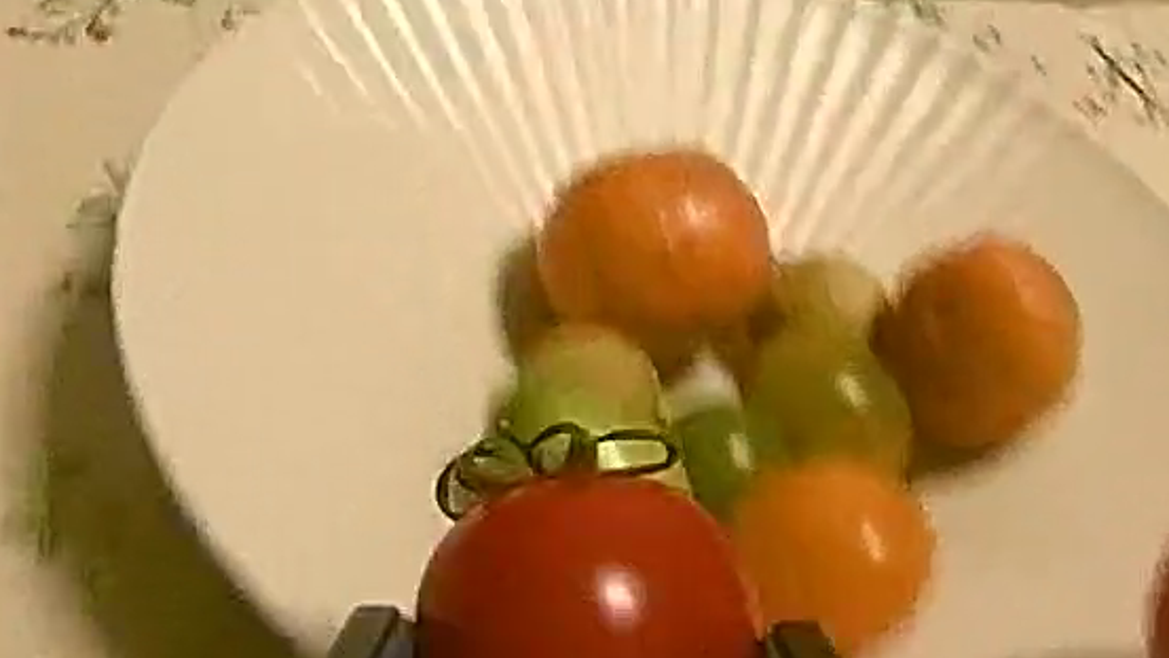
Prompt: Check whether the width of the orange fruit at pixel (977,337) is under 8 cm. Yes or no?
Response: Yes.

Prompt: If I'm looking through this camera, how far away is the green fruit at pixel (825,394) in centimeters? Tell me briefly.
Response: The green fruit at pixel (825,394) sits about 26.8 cm away.

